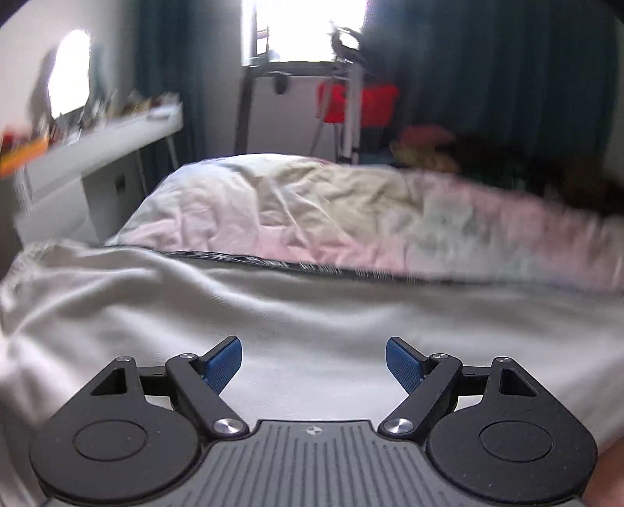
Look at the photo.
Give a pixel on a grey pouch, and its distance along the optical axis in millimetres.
I don't see any grey pouch in this image.

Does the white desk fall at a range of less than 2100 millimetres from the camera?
Yep.

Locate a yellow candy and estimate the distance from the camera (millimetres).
I'd need a view that shows the yellow candy, and this one doesn't.

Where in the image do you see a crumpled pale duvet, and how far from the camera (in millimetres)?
(351, 210), 465 millimetres

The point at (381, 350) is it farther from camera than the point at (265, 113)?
Nope.

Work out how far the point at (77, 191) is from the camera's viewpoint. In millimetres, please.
Roughly 800 millimetres.

